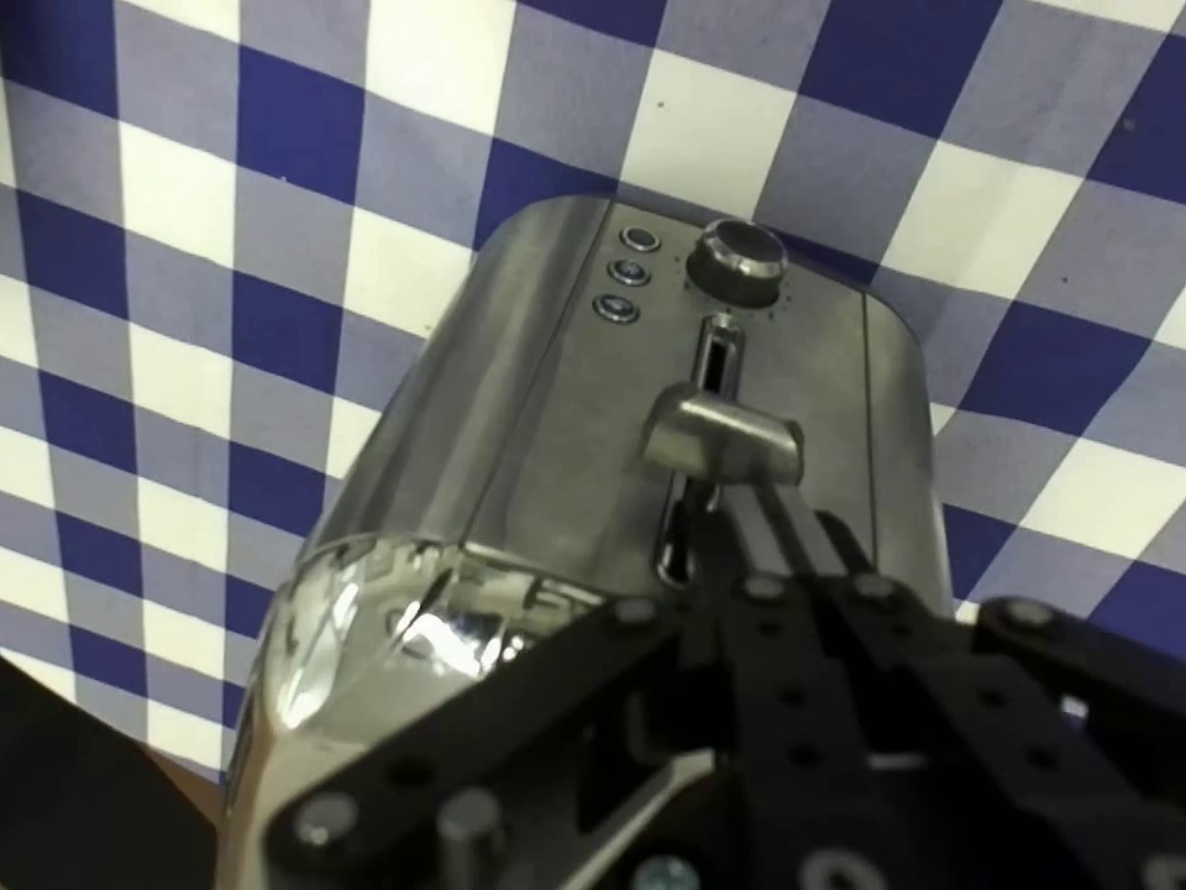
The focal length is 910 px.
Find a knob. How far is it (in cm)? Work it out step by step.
Pixel: (741, 256)
Edges: (696, 241), (781, 284)
Span in pixels = √((781 - 696)² + (284 - 241)²) = 95 px
True span ≈ 2.6 cm
Distance = focal length × true span / span in pixels = 910 × 2.6 / 95 = 24.9 cm
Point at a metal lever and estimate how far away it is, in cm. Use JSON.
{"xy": [724, 438], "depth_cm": 17.7}
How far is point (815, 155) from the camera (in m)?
0.278
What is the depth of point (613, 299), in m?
0.238
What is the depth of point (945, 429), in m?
0.322
